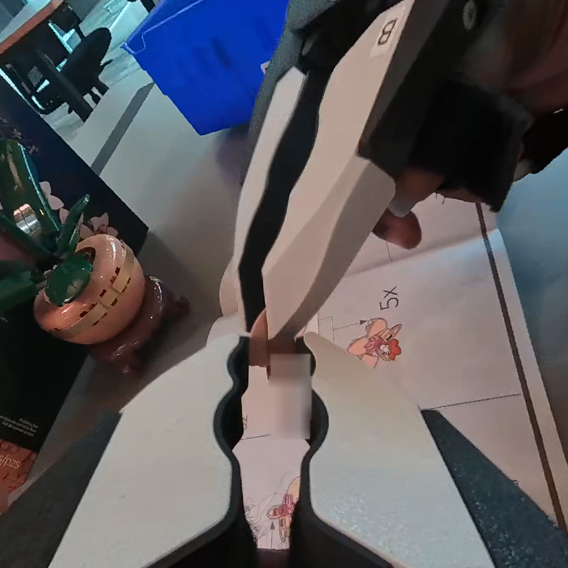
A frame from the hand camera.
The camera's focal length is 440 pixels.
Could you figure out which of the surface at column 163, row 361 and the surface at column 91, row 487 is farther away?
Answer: the surface at column 163, row 361
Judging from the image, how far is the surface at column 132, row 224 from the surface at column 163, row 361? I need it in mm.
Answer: Around 174 millimeters.
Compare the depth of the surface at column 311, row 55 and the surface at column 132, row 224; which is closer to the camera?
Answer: The surface at column 311, row 55 is in front.
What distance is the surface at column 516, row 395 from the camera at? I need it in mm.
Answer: 180 millimeters from the camera.
